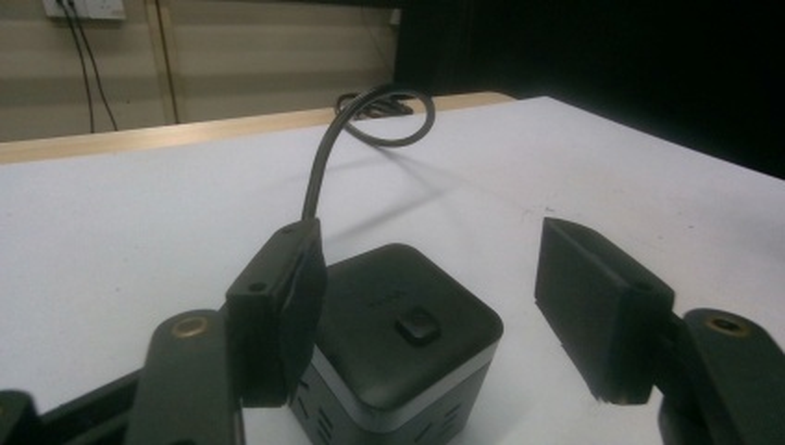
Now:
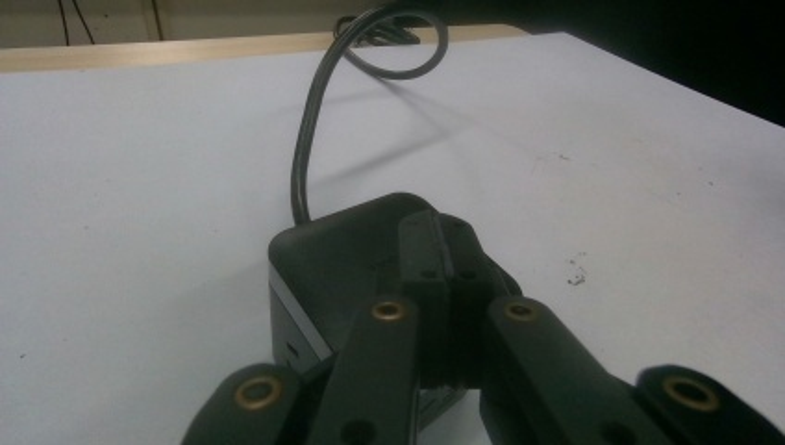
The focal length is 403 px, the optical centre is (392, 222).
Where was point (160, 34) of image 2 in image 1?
[176, 116]
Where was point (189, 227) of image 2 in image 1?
[207, 285]
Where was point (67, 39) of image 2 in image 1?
[92, 125]
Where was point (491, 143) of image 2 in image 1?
[481, 199]
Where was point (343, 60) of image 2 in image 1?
[343, 132]
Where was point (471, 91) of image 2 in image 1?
[461, 154]
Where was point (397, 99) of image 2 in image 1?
[392, 164]
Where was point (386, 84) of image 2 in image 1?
[382, 151]
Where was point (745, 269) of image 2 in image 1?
[729, 305]
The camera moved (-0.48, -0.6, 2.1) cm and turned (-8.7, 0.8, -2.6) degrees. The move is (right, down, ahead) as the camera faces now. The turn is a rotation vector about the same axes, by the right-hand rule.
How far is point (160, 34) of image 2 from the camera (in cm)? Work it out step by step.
In image 1: (176, 116)
Lens distortion: small
Without the rotation = (176, 116) rotated by (8.7, -0.8, 2.6) degrees = (163, 35)
Parallax in x = 163 - 160 = 3 px, too small to triangulate
Depth by eye ~ 121.8 cm
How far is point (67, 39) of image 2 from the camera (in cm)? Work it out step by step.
In image 1: (92, 125)
Lens distortion: small
Without the rotation = (92, 125) rotated by (8.7, -0.8, 2.6) degrees = (73, 41)
Parallax in x = 73 - 67 = 6 px, too small to triangulate
Depth by eye ~ 107.5 cm
